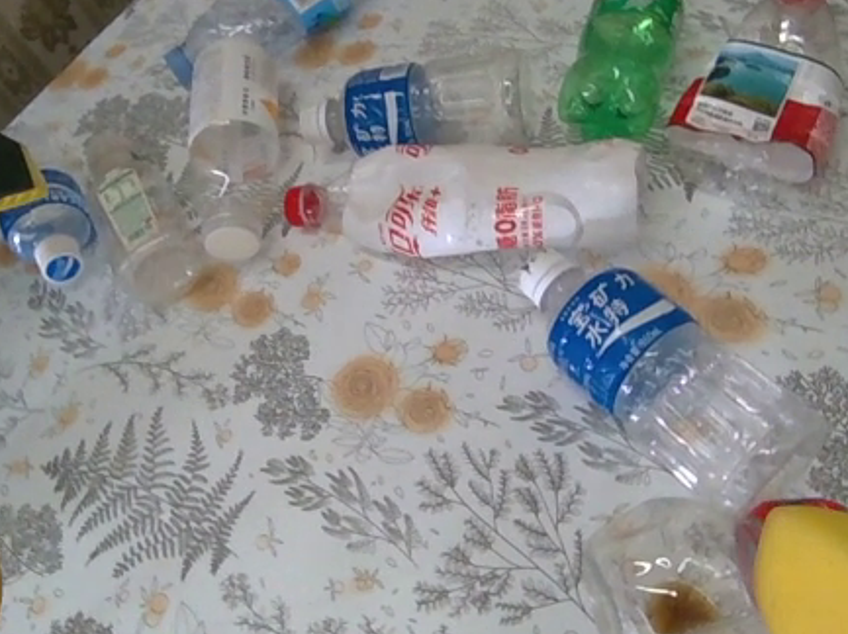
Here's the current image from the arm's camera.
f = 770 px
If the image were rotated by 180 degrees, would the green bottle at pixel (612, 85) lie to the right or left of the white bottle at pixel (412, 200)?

left

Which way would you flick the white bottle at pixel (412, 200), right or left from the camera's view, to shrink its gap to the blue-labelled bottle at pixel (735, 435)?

right

